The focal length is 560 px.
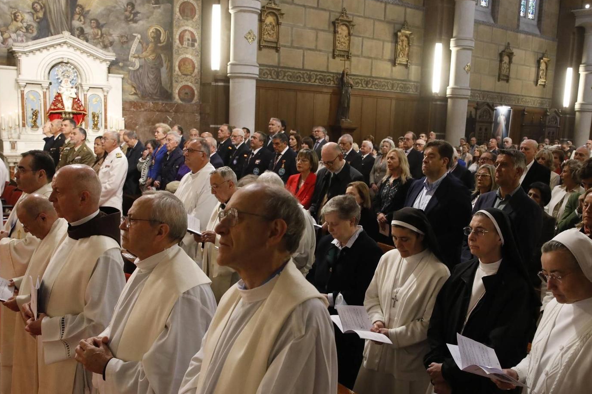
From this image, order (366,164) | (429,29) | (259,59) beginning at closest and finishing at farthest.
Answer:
1. (366,164)
2. (259,59)
3. (429,29)

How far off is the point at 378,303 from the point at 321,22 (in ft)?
44.1

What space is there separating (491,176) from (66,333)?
4.51 metres

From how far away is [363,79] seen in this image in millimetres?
16756

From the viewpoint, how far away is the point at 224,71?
14.0m

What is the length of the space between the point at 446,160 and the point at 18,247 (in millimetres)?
3627

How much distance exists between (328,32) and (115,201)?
989 cm

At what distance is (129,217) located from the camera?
257cm

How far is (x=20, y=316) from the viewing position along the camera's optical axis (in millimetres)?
3429

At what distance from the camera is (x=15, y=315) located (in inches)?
154

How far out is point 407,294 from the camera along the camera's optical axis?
3222 millimetres

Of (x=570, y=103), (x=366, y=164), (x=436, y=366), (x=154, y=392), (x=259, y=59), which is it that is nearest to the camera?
(x=154, y=392)

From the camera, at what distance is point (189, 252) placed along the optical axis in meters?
5.98

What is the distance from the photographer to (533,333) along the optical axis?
11.7ft

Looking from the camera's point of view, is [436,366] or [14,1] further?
[14,1]

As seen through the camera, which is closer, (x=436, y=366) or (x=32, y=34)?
(x=436, y=366)

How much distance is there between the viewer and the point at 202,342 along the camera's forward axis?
2264 mm

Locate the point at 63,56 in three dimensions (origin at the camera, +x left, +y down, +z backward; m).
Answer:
(4.97, -2.99, -12.48)

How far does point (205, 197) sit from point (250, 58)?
25.9ft

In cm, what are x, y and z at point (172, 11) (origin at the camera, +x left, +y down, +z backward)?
(293, -441, -1386)

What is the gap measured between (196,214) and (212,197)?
0.80 feet

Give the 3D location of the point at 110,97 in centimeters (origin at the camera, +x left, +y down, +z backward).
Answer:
(422, -225, -1318)

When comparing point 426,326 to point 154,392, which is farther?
point 426,326
